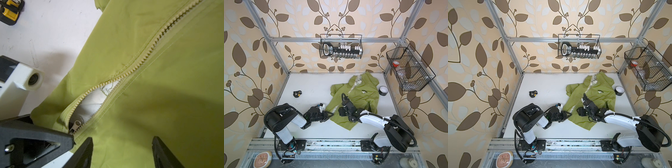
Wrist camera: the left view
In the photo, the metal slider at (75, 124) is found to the left of the gripper.
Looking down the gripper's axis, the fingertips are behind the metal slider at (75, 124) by 65 millimetres.
